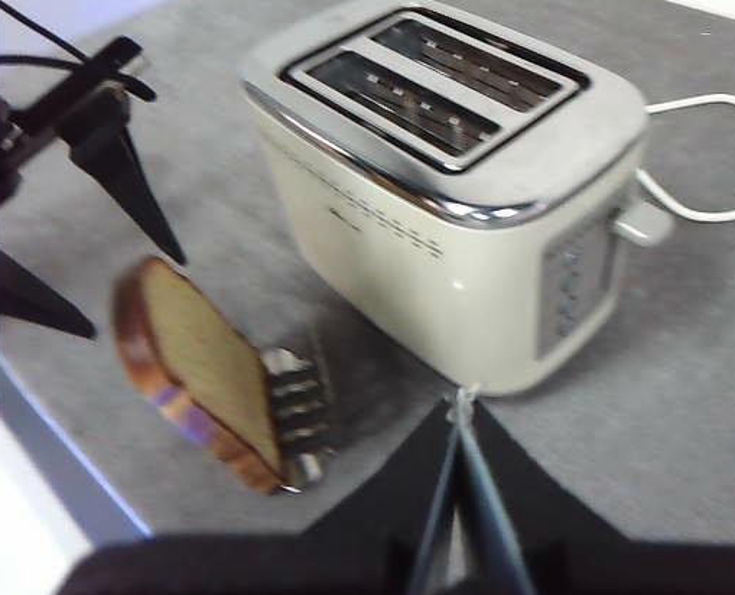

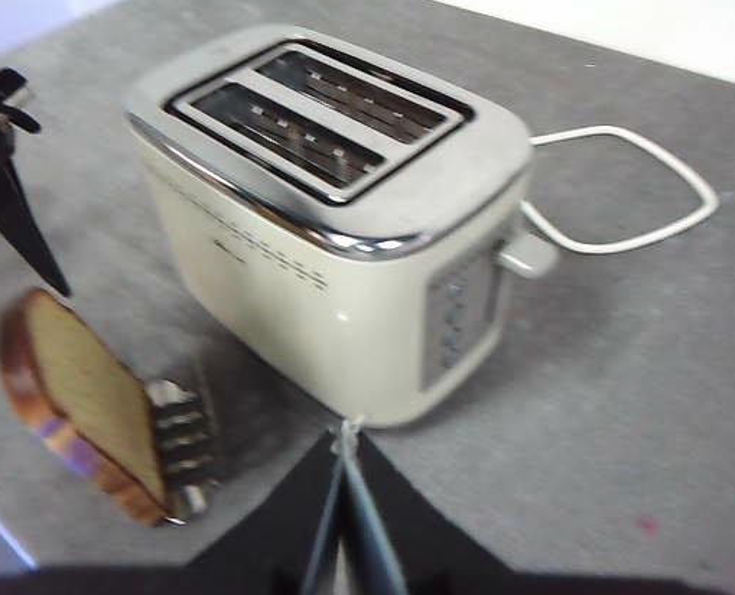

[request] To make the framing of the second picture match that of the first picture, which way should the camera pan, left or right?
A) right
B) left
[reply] B
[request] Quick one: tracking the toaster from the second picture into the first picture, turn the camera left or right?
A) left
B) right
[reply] B
